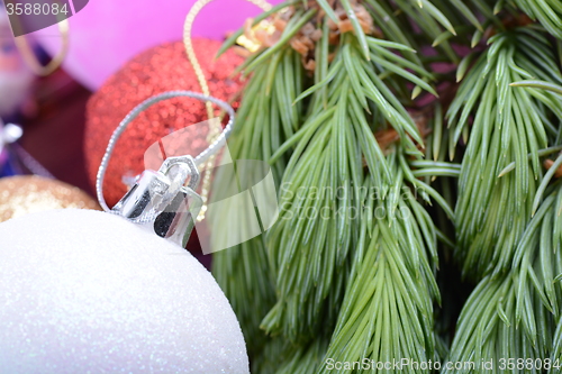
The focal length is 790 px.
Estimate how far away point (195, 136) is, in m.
0.212
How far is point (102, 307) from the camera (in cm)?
16.2
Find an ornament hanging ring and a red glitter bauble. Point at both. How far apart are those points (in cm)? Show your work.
Ornament hanging ring: at (146, 106), depth ≈ 20.3 cm
Red glitter bauble: at (159, 115), depth ≈ 21.9 cm
Gap in the image plane ≈ 0.1 cm
Depth gap = 21.9 - 20.3 = 1.6 cm
Straight-line distance = sqrt(gap in the image plane^2 + depth gap^2) = sqrt(0.1^2 + 1.6^2) = 1.6 cm
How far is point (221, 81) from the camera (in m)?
0.230
